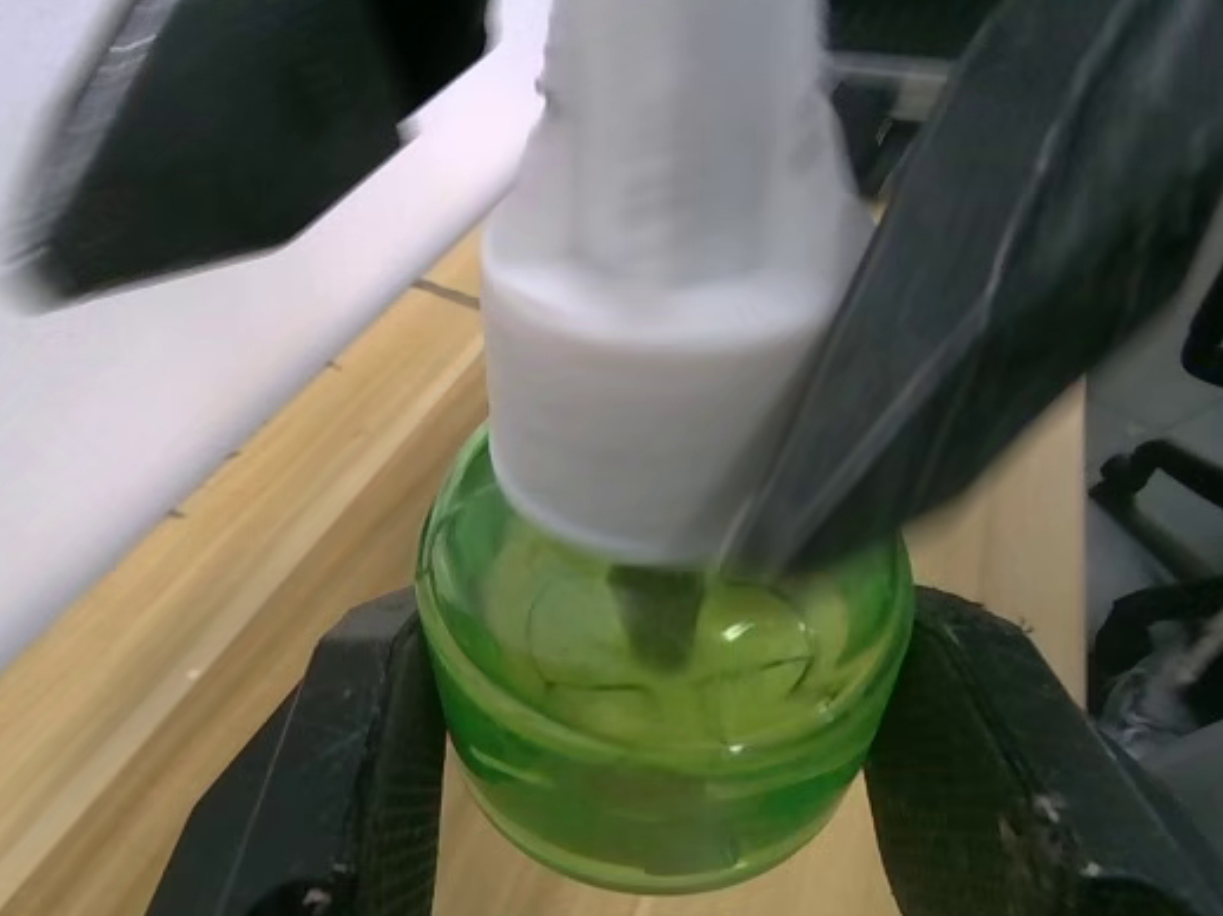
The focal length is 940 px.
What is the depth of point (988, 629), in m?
0.076
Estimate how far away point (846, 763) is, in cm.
7.6
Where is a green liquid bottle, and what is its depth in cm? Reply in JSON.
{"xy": [664, 702], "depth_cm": 6.8}
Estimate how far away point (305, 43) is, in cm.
7.9
